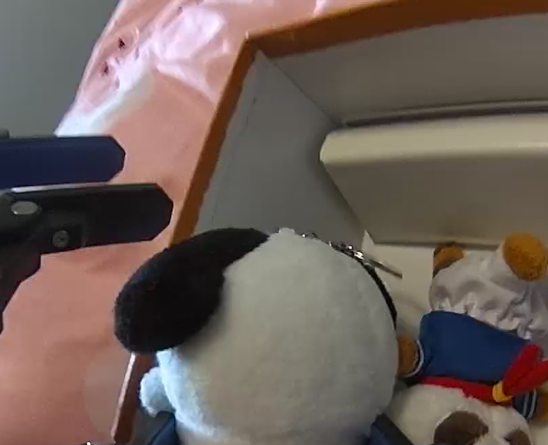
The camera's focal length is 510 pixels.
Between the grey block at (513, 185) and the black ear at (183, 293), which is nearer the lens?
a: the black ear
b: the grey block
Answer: a
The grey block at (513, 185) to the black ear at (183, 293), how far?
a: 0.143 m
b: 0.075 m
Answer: a
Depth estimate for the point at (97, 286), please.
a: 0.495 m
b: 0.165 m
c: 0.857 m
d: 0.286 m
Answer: d
